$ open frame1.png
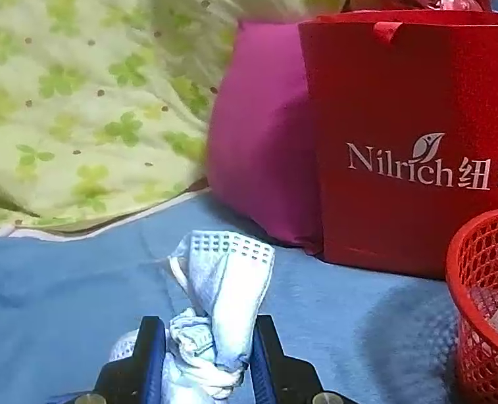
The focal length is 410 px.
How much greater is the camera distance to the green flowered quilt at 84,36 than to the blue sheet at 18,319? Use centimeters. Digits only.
39.2

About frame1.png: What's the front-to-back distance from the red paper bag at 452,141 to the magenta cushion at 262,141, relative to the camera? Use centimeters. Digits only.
24.1

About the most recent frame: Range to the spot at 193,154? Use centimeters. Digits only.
103.0

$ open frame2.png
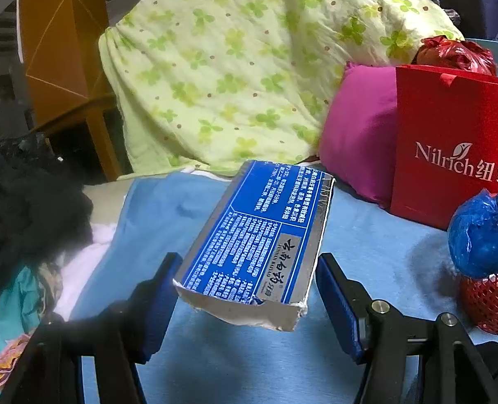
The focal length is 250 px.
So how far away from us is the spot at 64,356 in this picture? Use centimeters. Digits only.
5.1

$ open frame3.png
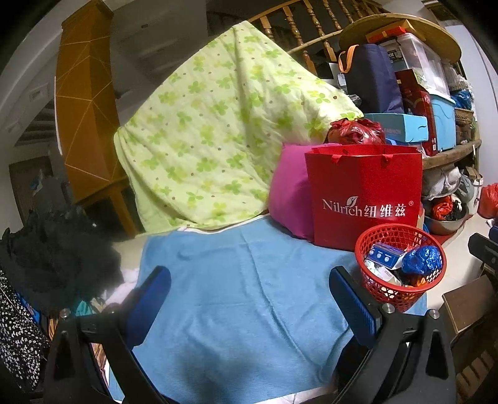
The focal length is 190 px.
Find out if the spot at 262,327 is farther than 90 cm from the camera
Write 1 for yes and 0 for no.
0

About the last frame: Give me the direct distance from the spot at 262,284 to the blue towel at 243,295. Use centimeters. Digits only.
6.7

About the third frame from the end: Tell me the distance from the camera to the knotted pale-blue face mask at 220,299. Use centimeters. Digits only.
11.2

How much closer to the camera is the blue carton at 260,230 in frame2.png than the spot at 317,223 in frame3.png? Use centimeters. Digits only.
48.1

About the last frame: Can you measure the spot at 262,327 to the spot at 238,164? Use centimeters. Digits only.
99.6

